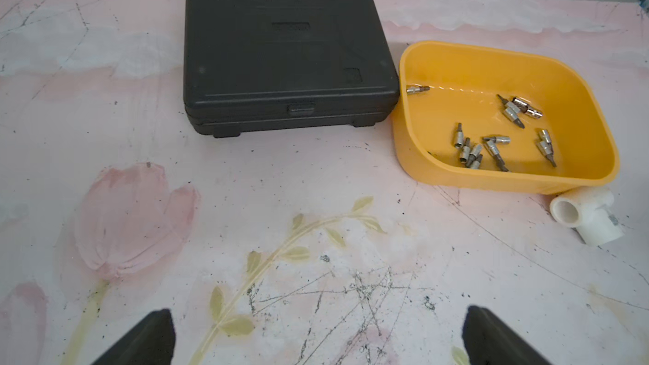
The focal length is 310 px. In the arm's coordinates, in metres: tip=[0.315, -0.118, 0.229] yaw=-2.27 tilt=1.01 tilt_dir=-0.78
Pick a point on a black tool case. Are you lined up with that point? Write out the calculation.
Black tool case: at (288, 62)
Spot straight below the gripper: (289, 341)
Offset right in the picture ≈ -0.015 m
Offset up in the picture ≈ 0.238 m
Picture right, in the arm's axes = (cos(yaw), sin(yaw)) = (cos(-2.27), sin(-2.27)) = (-0.644, -0.765)
Picture up, in the arm's axes = (-sin(yaw), cos(yaw)) = (0.765, -0.644)
Move = offset right × picture right + offset up × picture up = -0.015 × (-0.644, -0.765) + 0.238 × (0.765, -0.644) = (0.192, -0.142) m
New position = tip + move = (0.315, -0.118) + (0.192, -0.142) = (0.507, -0.260) m
Distance to move = √(0.192² + (-0.142)²) = 0.239 m
Lined up (within 0.02 m)? 0.239 ≥ 0.02, so no
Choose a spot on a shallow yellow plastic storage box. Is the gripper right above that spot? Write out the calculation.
Shallow yellow plastic storage box: at (466, 72)
Spot straight below the gripper: (289, 341)
Offset right in the picture ≈ 0.217 m
Offset up in the picture ≈ 0.286 m
Picture right, in the arm's axes = (cos(yaw), sin(yaw)) = (cos(-2.27), sin(-2.27)) = (-0.644, -0.765)
Picture up, in the arm's axes = (-sin(yaw), cos(yaw)) = (0.765, -0.644)
Move = offset right × picture right + offset up × picture up = 0.217 × (-0.644, -0.765) + 0.286 × (0.765, -0.644) = (0.079, -0.350) m
New position = tip + move = (0.315, -0.118) + (0.079, -0.350) = (0.394, -0.468) m
Distance to move = √(0.079² + (-0.350)²) = 0.359 m
Lined up (within 0.02 m)? 0.359 ≥ 0.02, so no
